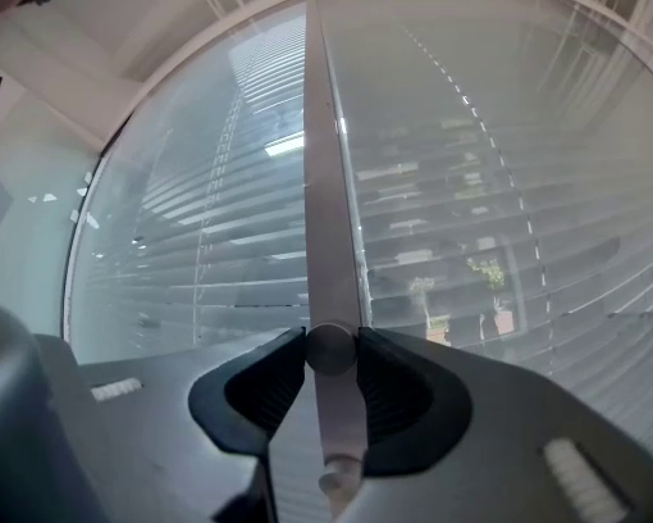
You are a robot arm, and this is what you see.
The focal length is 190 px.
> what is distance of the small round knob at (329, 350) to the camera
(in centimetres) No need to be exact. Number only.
11
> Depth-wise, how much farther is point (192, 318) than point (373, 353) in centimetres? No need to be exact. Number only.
11
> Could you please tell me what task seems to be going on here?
Gripping a small round knob
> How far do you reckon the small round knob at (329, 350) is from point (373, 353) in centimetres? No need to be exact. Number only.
3
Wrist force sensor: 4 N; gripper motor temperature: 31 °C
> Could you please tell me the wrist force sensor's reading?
The wrist force sensor reads 4 N.
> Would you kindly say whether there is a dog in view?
No, there isn't.
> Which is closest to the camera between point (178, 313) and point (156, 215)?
point (178, 313)
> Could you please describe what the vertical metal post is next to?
The vertical metal post is next to the glass panes with blinds.
